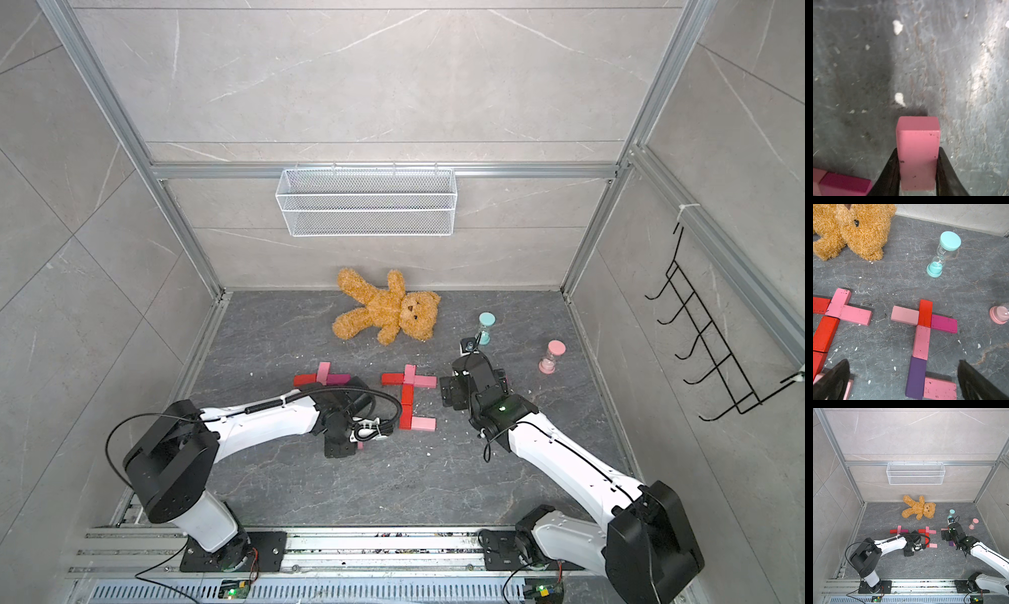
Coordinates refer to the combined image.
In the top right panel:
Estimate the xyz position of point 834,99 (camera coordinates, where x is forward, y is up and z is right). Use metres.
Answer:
(0.109, -0.001, -0.072)

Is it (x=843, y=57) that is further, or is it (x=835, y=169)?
(x=835, y=169)

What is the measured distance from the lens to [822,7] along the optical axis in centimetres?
7.9

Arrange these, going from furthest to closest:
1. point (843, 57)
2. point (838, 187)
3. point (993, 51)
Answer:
point (838, 187) > point (843, 57) > point (993, 51)

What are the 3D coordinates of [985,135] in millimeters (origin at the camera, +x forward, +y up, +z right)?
(95, -32, 68)

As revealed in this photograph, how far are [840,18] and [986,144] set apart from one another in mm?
154

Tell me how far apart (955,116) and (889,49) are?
75 millimetres

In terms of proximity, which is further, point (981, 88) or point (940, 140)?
point (940, 140)

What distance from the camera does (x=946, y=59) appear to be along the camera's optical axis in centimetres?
7.7

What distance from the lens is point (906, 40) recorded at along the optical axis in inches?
3.04

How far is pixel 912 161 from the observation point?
77mm

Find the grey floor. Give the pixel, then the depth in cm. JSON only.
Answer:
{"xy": [982, 67], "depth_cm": 7.4}

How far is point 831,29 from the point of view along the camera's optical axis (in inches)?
3.30

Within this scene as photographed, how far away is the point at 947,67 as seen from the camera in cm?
7.9

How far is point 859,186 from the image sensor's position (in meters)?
0.146

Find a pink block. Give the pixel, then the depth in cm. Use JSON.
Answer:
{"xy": [917, 135], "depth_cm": 6.9}

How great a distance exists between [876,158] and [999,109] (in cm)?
13.5

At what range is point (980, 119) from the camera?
90 millimetres

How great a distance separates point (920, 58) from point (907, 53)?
1.0 centimetres
